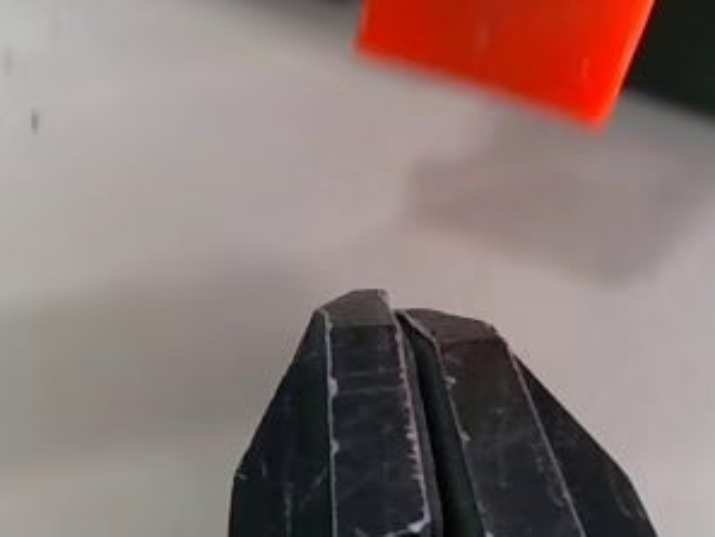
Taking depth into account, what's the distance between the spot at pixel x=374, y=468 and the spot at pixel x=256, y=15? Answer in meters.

0.083

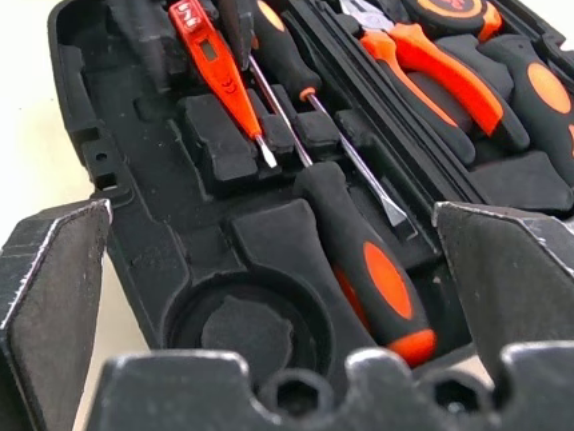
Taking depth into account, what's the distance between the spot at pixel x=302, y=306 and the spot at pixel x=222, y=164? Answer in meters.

0.074

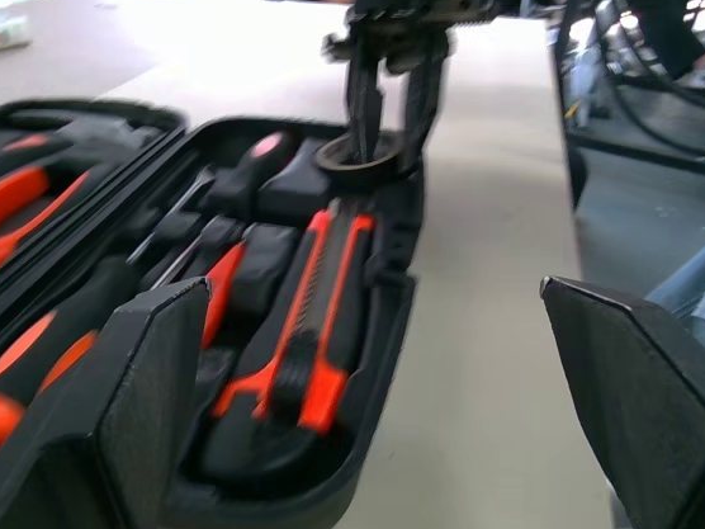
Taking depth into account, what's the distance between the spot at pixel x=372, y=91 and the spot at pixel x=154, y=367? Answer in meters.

0.224

